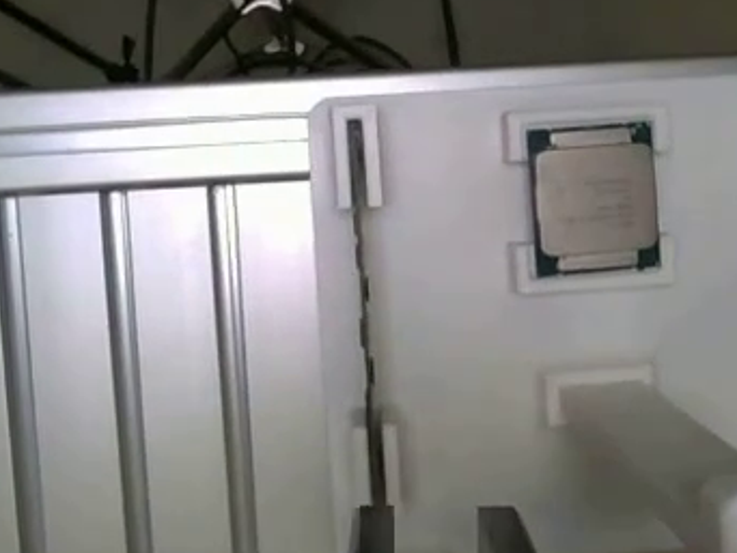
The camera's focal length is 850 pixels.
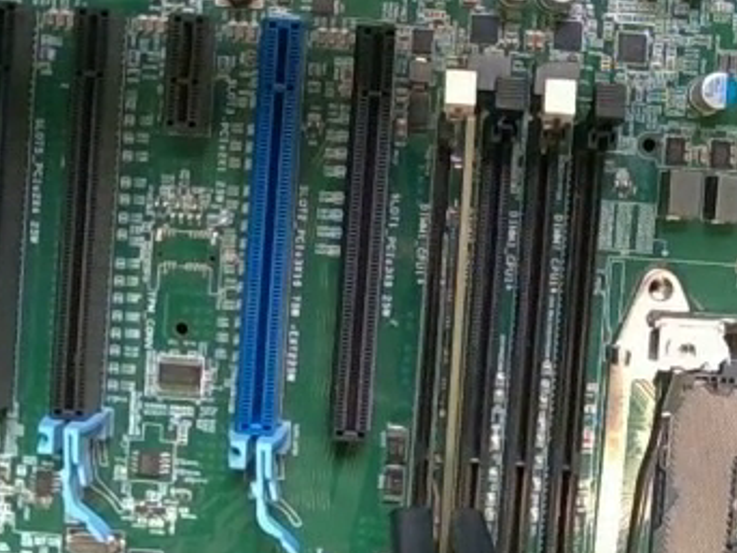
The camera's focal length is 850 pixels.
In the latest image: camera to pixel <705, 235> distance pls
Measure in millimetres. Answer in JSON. {"value_mm": 192}
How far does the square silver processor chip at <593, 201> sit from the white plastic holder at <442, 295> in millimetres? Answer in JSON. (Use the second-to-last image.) {"value_mm": 63}
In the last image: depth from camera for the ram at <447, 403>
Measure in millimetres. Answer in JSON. {"value_mm": 194}
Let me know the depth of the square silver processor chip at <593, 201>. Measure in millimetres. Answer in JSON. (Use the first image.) {"value_mm": 296}
